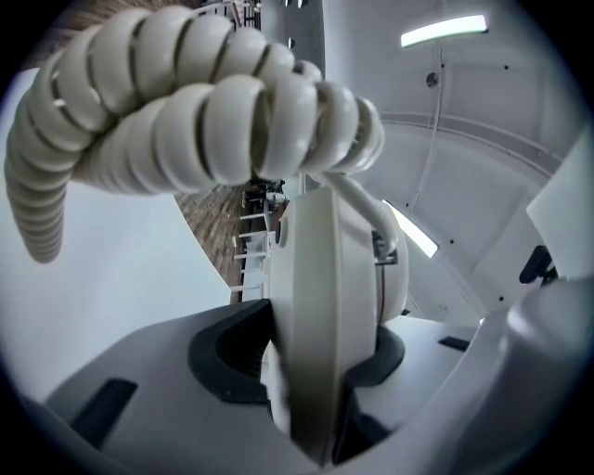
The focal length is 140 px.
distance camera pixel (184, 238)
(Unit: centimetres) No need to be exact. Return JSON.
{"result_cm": 37}
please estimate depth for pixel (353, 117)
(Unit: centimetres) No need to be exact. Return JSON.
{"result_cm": 7}
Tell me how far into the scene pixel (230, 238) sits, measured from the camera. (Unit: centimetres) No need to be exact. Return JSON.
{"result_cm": 275}
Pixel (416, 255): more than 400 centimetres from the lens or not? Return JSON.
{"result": false}
